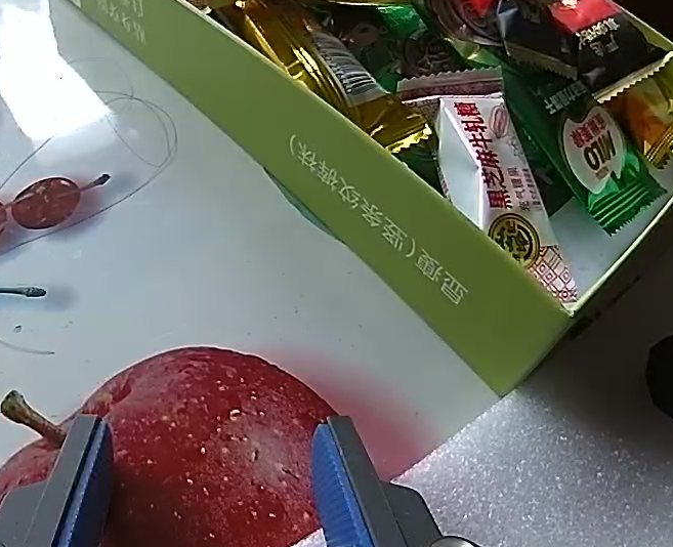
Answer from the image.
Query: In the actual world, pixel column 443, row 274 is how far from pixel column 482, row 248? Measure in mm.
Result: Around 15 mm.
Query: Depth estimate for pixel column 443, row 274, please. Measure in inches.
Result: 5.5 in, roughly.
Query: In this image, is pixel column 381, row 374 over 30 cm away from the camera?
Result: no
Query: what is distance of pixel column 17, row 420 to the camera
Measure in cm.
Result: Somewhere near 12.0 cm.
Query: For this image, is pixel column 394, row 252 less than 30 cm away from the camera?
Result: yes
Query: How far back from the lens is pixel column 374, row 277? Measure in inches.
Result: Around 6.3 in.
